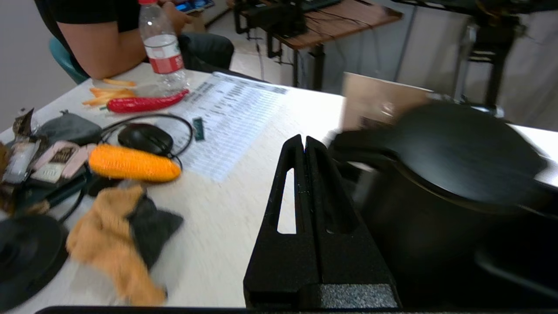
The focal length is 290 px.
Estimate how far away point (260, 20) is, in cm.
92.1
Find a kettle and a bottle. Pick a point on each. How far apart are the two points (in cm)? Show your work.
Kettle: pixel (458, 165), depth ≈ 20.8 cm
Bottle: pixel (158, 33), depth ≈ 52.2 cm
Gap in the image plane ≈ 42.8 cm
Depth gap = 52.2 - 20.8 = 31.4 cm
Straight-line distance = √(gap in the image plane² + depth gap²) = √(42.8² + 31.4²) = 53.1 cm
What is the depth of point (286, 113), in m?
0.586
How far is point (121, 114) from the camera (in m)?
0.590
